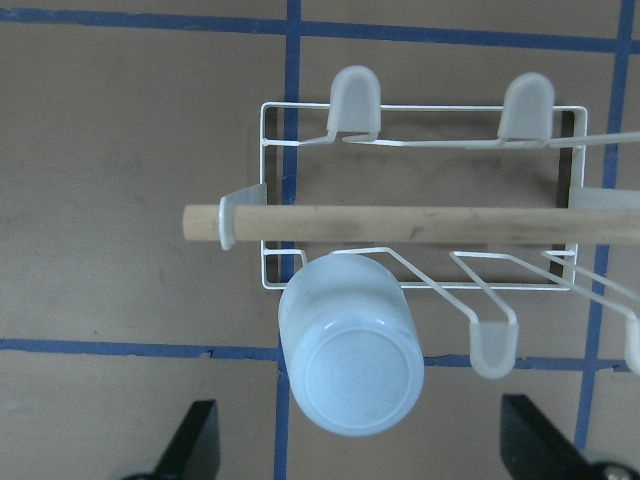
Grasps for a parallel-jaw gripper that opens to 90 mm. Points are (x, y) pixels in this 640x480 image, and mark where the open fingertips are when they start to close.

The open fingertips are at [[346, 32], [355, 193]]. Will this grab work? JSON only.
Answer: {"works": true}

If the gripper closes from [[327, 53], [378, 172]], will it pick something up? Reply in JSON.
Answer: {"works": true}

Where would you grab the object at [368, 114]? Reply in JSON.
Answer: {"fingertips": [[300, 113], [397, 114]]}

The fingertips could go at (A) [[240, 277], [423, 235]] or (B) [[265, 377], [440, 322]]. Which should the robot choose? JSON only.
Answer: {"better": "B", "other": "misses"}

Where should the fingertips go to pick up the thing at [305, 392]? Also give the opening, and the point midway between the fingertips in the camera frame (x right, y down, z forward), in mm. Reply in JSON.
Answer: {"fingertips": [[267, 355], [432, 322]], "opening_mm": 79, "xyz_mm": [13, 47, 219]}

